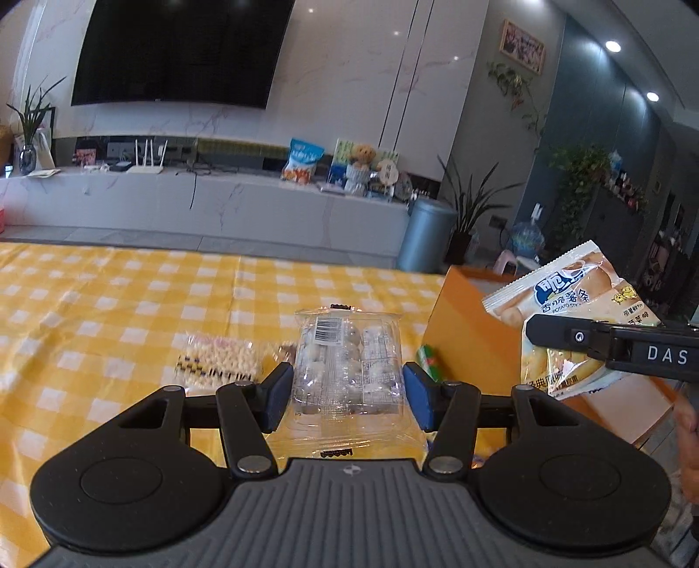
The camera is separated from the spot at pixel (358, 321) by 0.163 m.
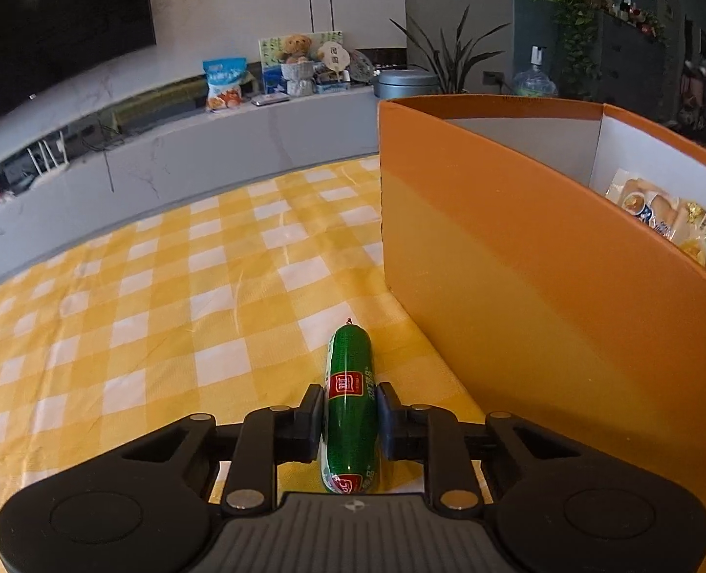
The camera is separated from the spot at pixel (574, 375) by 0.094 m.
